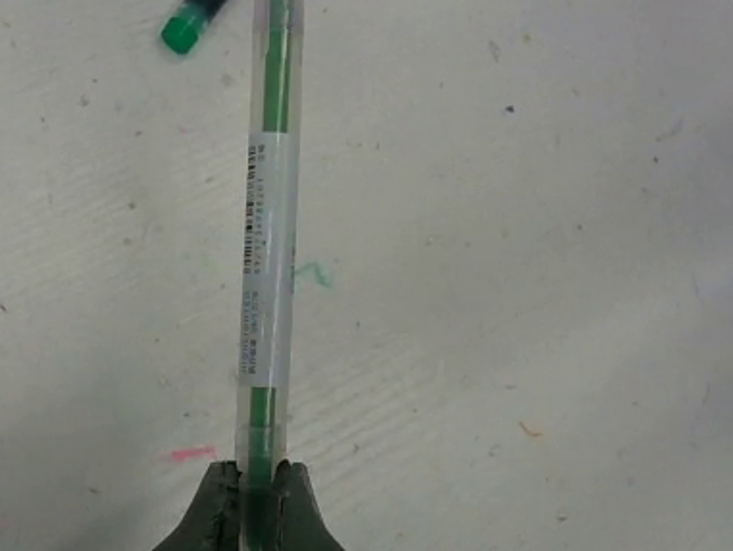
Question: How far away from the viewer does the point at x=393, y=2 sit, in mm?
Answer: 253 mm.

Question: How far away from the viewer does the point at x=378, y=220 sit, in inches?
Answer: 9.5 in.

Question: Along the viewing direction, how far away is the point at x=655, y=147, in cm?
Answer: 29.5 cm.

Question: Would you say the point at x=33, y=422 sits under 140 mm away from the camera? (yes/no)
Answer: No.

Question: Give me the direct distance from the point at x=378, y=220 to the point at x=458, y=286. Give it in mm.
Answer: 35 mm.

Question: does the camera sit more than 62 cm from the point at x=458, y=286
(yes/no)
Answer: No.

